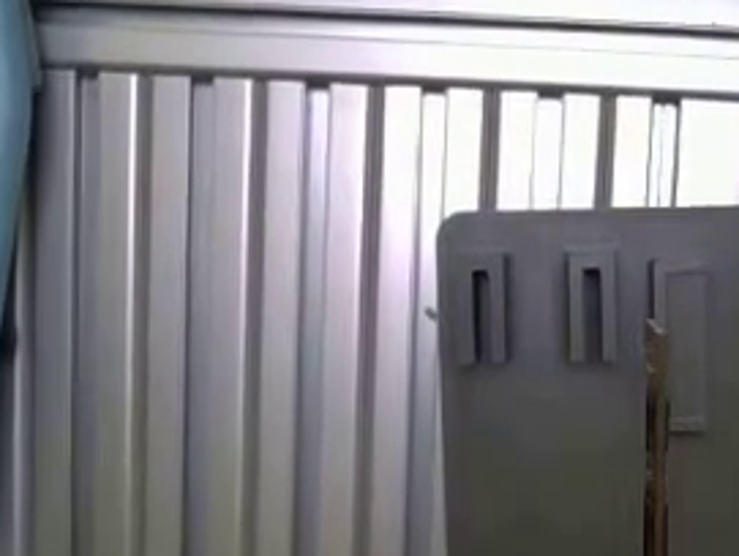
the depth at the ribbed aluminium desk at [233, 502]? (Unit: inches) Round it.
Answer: 15 in.
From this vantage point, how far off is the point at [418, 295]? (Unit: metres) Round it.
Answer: 0.38 m.
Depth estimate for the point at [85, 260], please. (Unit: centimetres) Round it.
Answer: 40 cm.
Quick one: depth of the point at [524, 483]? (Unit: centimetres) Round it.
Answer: 36 cm.
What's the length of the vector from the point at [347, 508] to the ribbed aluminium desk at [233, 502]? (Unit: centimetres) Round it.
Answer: 4 cm.
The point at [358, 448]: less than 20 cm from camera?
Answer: No.
